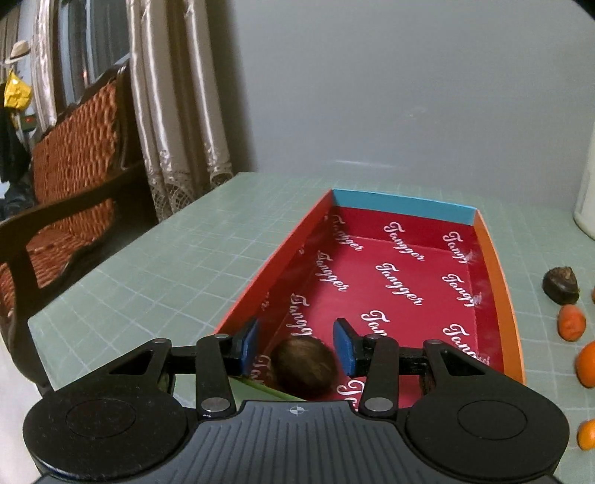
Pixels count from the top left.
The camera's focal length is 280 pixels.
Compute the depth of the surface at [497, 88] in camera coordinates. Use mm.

323

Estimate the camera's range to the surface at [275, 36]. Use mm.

450

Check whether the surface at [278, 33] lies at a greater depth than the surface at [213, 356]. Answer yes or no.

Yes.

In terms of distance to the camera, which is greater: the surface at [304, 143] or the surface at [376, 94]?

surface at [304, 143]

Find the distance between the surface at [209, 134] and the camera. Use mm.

563

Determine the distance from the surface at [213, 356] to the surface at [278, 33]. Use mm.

615

